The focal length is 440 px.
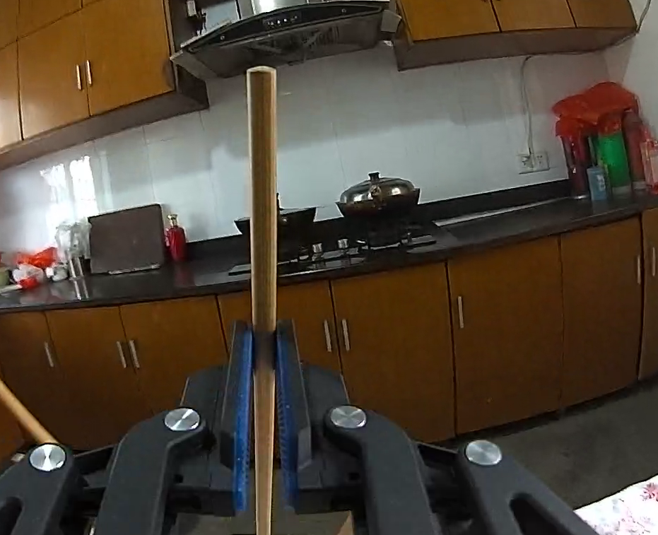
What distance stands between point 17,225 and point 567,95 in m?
2.925

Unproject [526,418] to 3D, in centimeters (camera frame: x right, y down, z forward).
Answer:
(73.0, 55.7, 141.6)

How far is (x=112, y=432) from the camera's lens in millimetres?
1500

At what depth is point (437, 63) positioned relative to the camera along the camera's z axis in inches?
66.51

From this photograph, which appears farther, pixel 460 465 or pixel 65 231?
pixel 65 231

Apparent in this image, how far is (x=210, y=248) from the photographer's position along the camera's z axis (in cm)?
187.9

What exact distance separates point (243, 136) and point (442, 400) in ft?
4.402

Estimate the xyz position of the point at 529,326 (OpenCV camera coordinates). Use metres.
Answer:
(0.673, 0.205, 1.344)

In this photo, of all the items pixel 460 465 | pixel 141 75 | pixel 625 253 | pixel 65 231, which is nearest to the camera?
pixel 460 465

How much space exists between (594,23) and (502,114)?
0.610 meters

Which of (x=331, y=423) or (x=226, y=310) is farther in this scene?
(x=226, y=310)

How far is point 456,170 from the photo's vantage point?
5.908 feet

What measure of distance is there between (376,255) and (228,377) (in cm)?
127.7

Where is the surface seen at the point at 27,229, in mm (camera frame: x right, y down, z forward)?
(-1630, -177, 1968)

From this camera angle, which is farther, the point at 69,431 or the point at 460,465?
the point at 69,431

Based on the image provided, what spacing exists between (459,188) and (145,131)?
1.458 m

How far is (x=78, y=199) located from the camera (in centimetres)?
192.4

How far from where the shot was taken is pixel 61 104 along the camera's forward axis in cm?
147.5

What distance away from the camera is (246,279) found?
1372 mm

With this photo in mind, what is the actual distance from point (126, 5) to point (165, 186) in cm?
84.5

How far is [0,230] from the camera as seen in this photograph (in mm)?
1985

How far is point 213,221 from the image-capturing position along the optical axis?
1.891 meters

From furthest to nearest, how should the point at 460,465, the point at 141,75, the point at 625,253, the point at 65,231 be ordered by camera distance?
the point at 65,231
the point at 141,75
the point at 625,253
the point at 460,465
